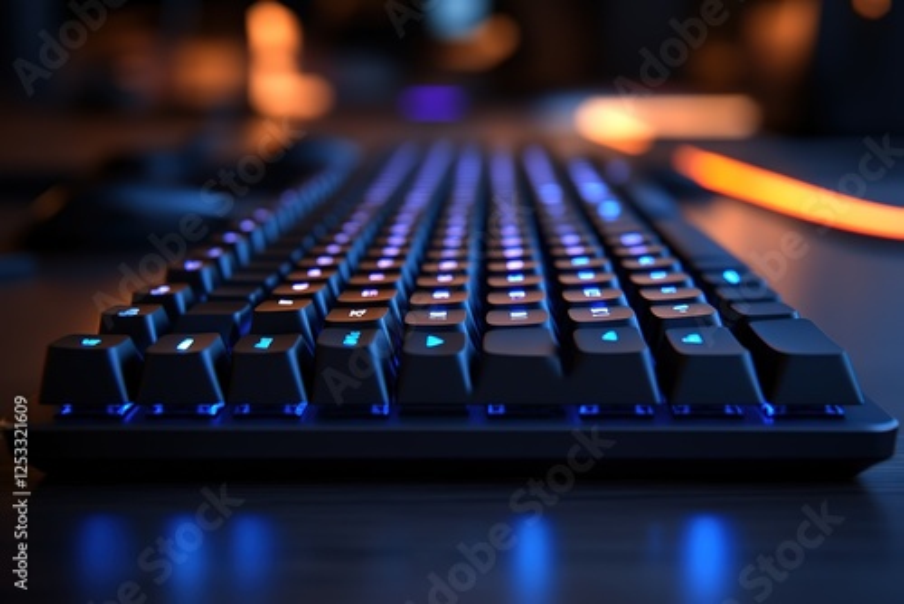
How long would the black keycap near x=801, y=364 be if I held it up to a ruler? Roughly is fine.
Around 1 inch
